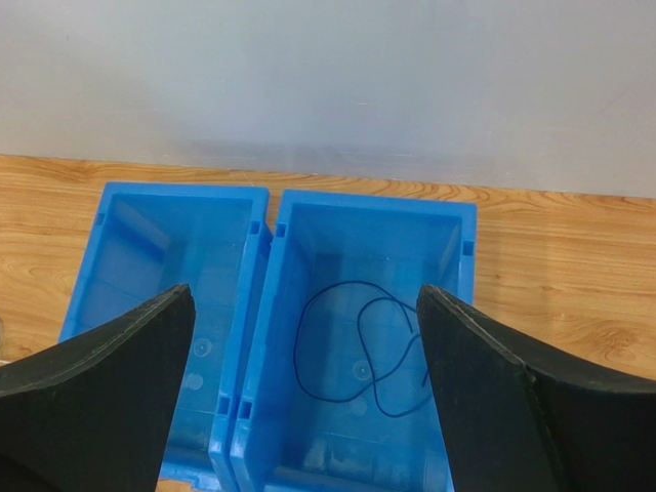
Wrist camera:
From the camera's point of view, which is nearer: the spot at pixel [18, 275] or the spot at pixel [223, 116]? Answer: The spot at pixel [223, 116]
Camera distance of the spot at pixel [614, 408]? A rough figure will do. Answer: About 5 cm
From where the camera sits, does the spot at pixel [95, 85] lie nearer than the spot at pixel [583, 85]? Answer: No
At what distance from the camera does the spot at pixel [162, 58] appear? A rough figure will do. Answer: About 34 cm
How far back from the lens is the spot at pixel [126, 167]? A rough figure will do. Answer: About 52 cm
How much is the distance from the spot at pixel [223, 116] to the spot at pixel [583, 85]? A rough figure will do. Answer: About 29 cm
Report the point-to-point distance between the spot at pixel [162, 58] and the spot at pixel [614, 408]. A rough figure will do. Answer: About 37 cm
